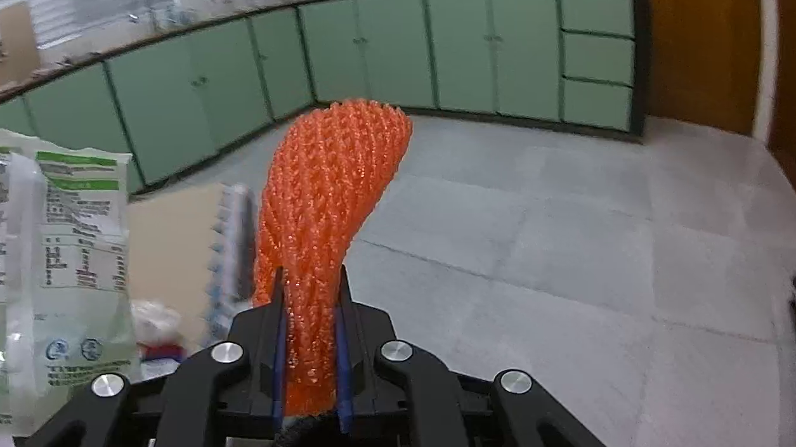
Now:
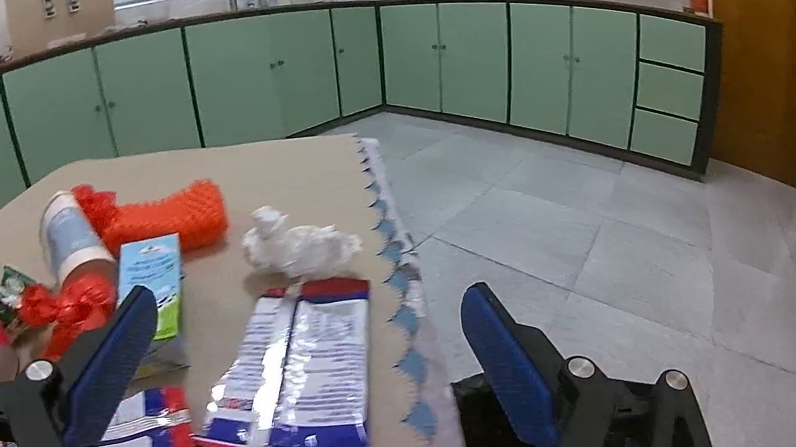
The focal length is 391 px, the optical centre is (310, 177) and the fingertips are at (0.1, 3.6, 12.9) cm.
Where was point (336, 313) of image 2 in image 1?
[154, 372]
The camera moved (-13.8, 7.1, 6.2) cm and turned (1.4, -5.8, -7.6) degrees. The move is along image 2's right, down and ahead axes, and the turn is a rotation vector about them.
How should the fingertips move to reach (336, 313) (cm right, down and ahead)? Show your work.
In image 1: (154, 372)
Lens distortion: too large to triangulate
Depth by eye: about 22.4 cm
Right of the camera: about 1.6 cm
Down from the camera: about 8.1 cm
From the fingertips = (right, down, depth) - fingertips = (1.6, 8.1, 22.4) - (0.1, 3.6, 12.9) = (1.5, 4.5, 9.5) cm
Between the fingers? no
